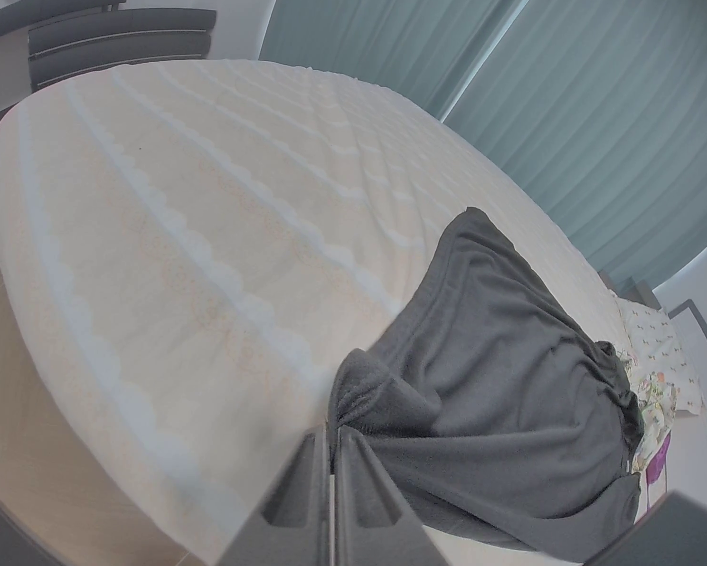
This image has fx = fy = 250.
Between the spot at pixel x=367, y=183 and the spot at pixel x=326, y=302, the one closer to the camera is the spot at pixel x=326, y=302.
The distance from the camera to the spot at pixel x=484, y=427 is 136 millimeters.
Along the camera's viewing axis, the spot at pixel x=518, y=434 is 143 millimeters out.
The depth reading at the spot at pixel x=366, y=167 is 295 millimeters.
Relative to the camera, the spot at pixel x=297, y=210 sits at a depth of 192 millimeters.
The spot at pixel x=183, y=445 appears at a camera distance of 76 millimeters.
